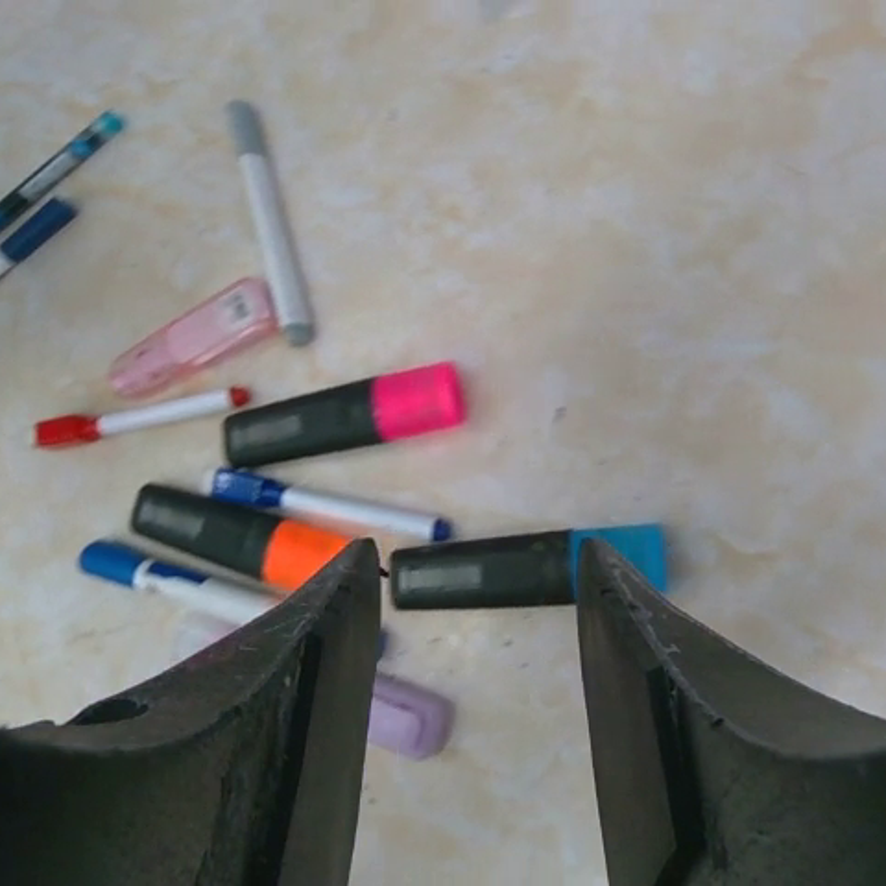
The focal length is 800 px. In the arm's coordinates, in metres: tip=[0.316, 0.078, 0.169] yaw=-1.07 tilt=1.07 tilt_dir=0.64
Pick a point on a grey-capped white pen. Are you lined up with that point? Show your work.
Grey-capped white pen: pixel (296, 322)
Where the gripper would land, going straight down: (588, 578)
Gap right in the image ≈ -0.121 m
Gap up in the image ≈ 0.107 m
Image right, in the arm's axes = (cos(yaw), sin(yaw)) = (cos(-1.07), sin(-1.07)) = (0.480, -0.877)
Image up, in the arm's axes = (-sin(yaw), cos(yaw)) = (0.877, 0.480)
Move = gap right * image right + gap up * image up = -0.121 * (0.480, -0.877) + 0.107 * (0.877, 0.480) = (0.036, 0.157) m
Target = tip + move = (0.316, 0.078) + (0.036, 0.157) = (0.352, 0.235) m
Length of the move = sqrt(0.036^2 + 0.157^2) = 0.161 m
Lined up (within 0.02 m)? 0.161 >= 0.02, so no
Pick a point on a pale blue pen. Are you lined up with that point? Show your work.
Pale blue pen: pixel (30, 192)
Where the gripper would land, going straight down: (588, 578)
Gap right in the image ≈ -0.273 m
Gap up in the image ≈ 0.188 m
Image right, in the arm's axes = (cos(yaw), sin(yaw)) = (cos(-1.07), sin(-1.07)) = (0.480, -0.877)
Image up, in the arm's axes = (-sin(yaw), cos(yaw)) = (0.877, 0.480)
Move = gap right * image right + gap up * image up = -0.273 * (0.480, -0.877) + 0.188 * (0.877, 0.480) = (0.034, 0.330) m
Target = tip + move = (0.316, 0.078) + (0.034, 0.330) = (0.350, 0.408) m
Length of the move = sqrt(0.034^2 + 0.330^2) = 0.332 m
Lined up (within 0.02 m)? 0.332 >= 0.02, so no
